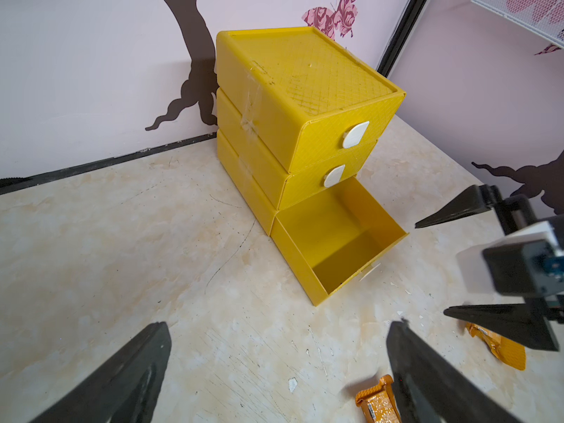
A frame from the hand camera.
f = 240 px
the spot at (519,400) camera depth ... 0.355 meters
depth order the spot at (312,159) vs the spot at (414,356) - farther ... the spot at (312,159)
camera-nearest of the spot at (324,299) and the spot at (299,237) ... the spot at (324,299)
